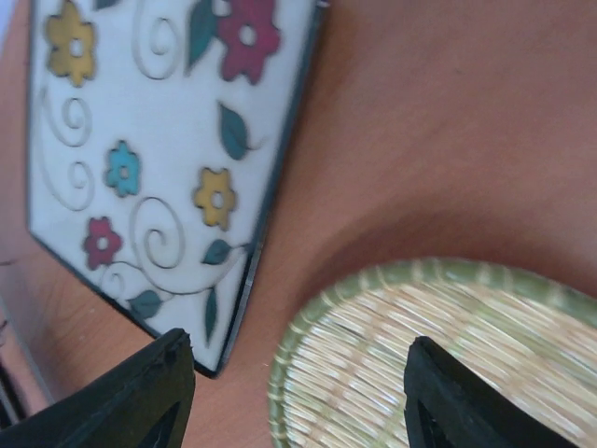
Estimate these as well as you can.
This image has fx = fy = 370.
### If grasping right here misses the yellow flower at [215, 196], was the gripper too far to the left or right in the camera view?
right

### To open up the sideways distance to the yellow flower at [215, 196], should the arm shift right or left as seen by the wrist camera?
right

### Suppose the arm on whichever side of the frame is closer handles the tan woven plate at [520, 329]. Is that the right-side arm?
yes

